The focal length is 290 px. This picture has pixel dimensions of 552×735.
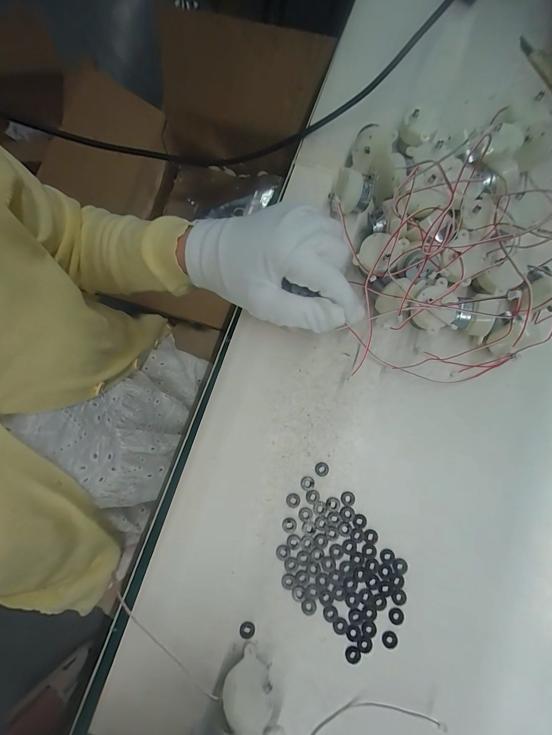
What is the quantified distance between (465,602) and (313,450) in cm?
15.4

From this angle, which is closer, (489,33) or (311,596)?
(311,596)

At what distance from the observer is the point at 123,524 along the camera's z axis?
12.22 inches

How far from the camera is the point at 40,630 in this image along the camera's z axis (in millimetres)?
884

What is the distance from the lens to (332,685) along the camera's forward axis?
0.20 meters

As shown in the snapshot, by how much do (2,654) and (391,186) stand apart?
1.43 m

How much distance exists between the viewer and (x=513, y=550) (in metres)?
0.22

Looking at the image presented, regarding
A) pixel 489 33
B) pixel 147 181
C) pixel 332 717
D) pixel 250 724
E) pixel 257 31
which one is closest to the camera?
pixel 250 724

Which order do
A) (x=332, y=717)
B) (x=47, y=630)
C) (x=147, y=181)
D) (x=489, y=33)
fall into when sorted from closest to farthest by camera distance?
(x=332, y=717), (x=489, y=33), (x=147, y=181), (x=47, y=630)

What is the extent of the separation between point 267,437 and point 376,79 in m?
0.31

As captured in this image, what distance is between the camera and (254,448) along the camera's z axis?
22.9cm

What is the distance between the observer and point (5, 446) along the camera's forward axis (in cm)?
18.4

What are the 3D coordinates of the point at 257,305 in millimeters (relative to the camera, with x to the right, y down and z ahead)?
(-14, -46, 216)

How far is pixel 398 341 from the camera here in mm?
246

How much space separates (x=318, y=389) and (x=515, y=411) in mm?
161

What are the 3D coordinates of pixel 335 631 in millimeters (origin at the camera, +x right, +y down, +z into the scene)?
(43, 190, 210)

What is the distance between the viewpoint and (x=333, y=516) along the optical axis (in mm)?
222

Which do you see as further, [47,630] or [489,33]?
[47,630]

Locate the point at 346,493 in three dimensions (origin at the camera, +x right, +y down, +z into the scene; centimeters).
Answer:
(5.4, 9.7, 22.5)

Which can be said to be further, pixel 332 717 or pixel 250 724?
pixel 332 717

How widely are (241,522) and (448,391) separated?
0.20m

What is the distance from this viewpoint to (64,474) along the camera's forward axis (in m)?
0.22

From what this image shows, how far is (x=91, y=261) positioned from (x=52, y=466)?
0.680 ft
